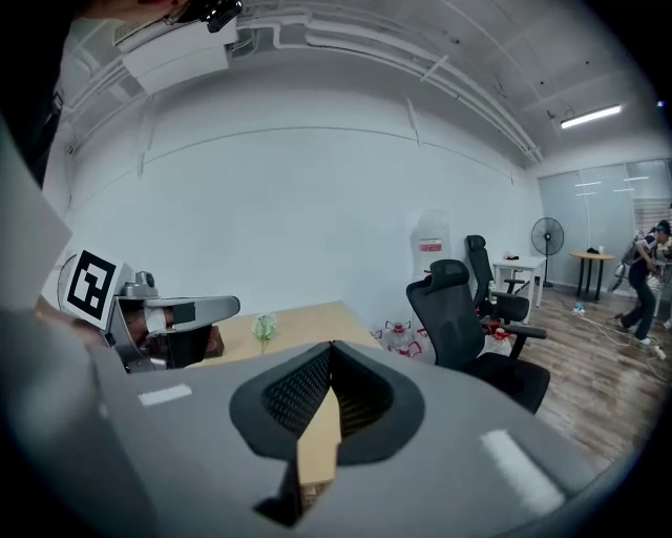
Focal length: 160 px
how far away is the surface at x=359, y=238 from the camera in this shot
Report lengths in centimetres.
119.4
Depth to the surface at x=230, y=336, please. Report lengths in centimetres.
75.0
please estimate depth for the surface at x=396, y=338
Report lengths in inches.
43.2
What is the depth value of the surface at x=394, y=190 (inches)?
48.9
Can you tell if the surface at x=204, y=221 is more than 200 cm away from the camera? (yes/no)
No.
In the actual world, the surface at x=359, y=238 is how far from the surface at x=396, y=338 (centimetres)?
82.9
